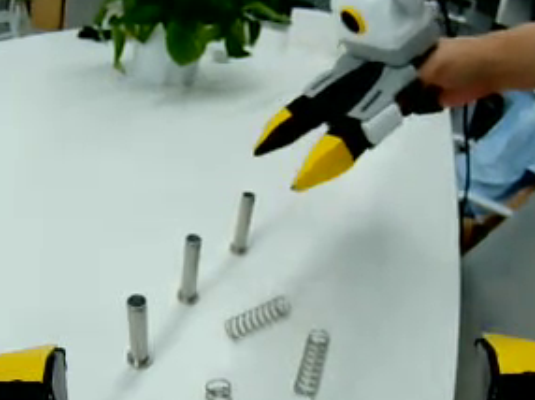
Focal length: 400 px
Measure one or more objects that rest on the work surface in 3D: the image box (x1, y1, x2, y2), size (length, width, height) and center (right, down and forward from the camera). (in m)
1. metal pin: [127, 293, 152, 370], [0.012, 0.009, 0.060], [-0.078, 0.085, 0.224] m

